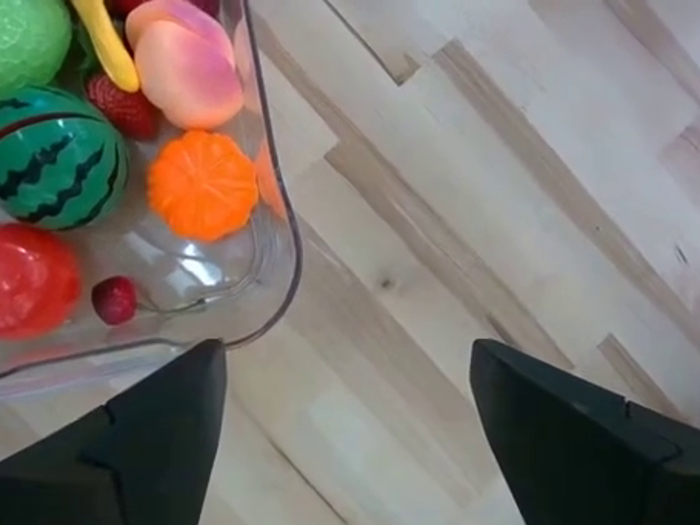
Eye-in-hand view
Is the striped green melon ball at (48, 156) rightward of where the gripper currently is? no
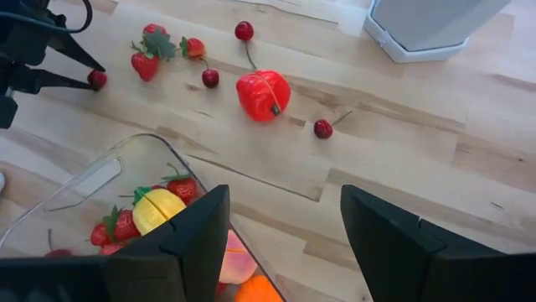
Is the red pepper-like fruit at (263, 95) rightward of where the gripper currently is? no
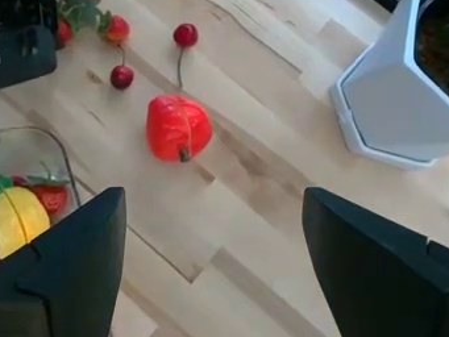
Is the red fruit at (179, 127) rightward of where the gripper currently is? no
